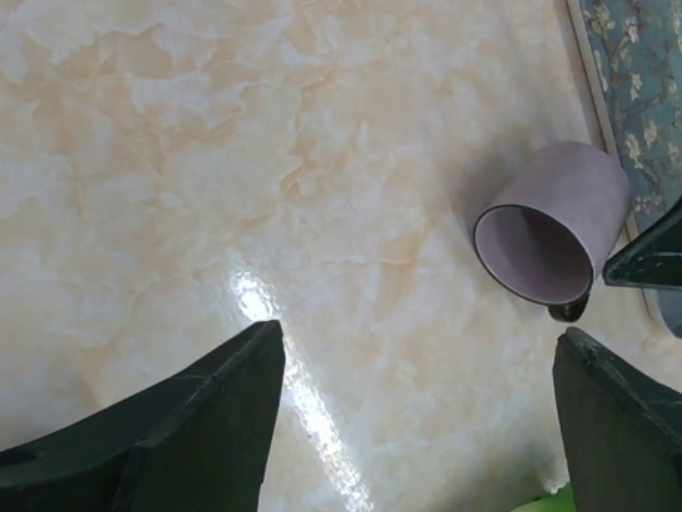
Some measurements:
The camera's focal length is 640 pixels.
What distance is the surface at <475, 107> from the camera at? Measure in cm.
Relative to the camera, the surface at <475, 107> sits at a depth of 47.1 cm.
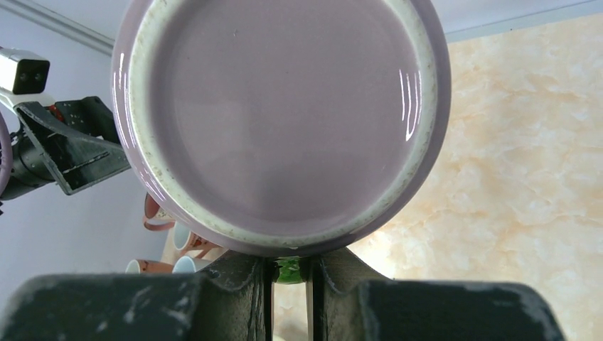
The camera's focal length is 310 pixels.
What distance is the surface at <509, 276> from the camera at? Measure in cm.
Relative to the camera, the surface at <509, 276> sits at a depth of 28.4 cm.
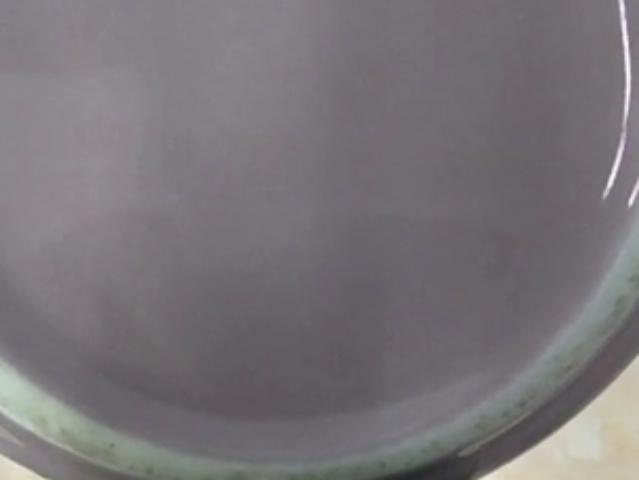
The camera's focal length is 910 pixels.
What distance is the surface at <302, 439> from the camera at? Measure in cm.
Relative to the camera, the surface at <302, 439> sits at a depth of 7.6 cm.
